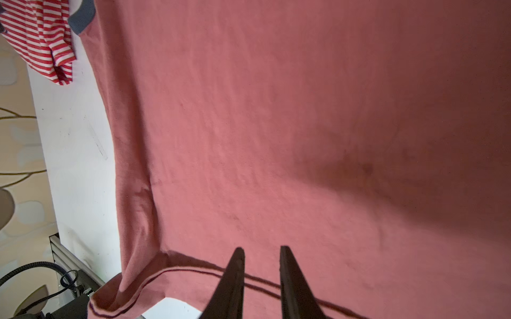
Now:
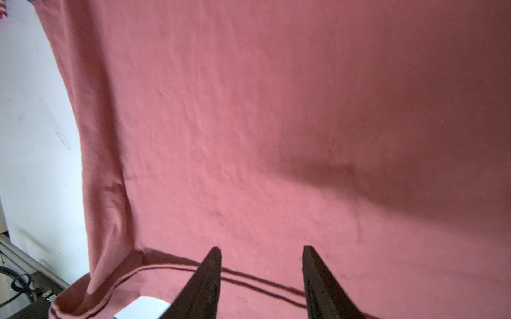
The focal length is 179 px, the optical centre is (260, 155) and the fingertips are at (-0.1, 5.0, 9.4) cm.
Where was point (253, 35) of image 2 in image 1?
[264, 43]
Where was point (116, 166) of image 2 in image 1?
[144, 173]
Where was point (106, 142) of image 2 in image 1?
[136, 151]
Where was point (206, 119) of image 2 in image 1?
[222, 125]
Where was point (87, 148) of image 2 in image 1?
[119, 157]
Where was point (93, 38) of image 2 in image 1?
[125, 60]
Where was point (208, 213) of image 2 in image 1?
[226, 217]
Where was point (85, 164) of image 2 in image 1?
[118, 171]
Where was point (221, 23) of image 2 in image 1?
[234, 34]
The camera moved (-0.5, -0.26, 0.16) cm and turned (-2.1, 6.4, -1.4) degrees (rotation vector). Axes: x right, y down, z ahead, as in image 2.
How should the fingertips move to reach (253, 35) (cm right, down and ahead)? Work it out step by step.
Match in image 1: (264, 43)
Lens distortion: small
With the camera's turn undone = (264, 43) rotated by (2.1, -6.4, 1.4) degrees = (247, 33)
Parallax in x = 247 - 253 = -6 px, too small to triangulate
Estimated depth ~ 13.2 cm
Right of the camera ~ -0.6 cm
Down from the camera ~ -8.3 cm
From the fingertips = (right, down, depth) - fingertips = (-0.6, -8.3, 13.2) - (-0.1, 5.0, 9.4) = (-0.5, -13.3, 3.8) cm
Would the fingertips close on that exact spot? no
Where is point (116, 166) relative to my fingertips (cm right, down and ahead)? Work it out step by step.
Match in image 1: (144, 173)
Lens distortion: small
With the camera's turn undone = (144, 173) rotated by (2.1, -6.4, 1.4) degrees = (113, 164)
Parallax in x = 113 - 116 = -3 px, too small to triangulate
Estimated depth ~ 20.9 cm
Right of the camera ~ -17.0 cm
Down from the camera ~ 1.2 cm
From the fingertips = (right, down, depth) - fingertips = (-17.0, 1.2, 20.9) - (-0.1, 5.0, 9.4) = (-16.9, -3.8, 11.5) cm
Would the fingertips close on that exact spot? no
